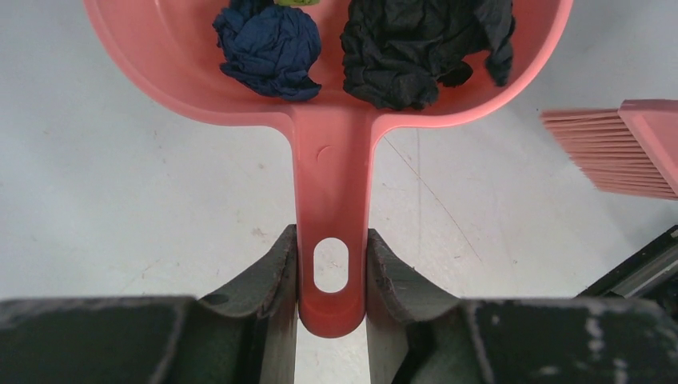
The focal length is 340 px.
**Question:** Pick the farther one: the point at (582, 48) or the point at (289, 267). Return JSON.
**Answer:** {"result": "point at (582, 48)"}

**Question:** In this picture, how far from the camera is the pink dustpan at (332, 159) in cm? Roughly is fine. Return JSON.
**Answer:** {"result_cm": 12}

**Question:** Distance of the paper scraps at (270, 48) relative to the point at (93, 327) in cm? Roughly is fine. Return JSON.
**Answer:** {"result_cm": 10}

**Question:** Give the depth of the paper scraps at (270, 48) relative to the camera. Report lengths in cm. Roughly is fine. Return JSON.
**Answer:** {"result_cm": 11}

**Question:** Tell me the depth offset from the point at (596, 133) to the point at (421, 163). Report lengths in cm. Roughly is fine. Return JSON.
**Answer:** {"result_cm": 11}

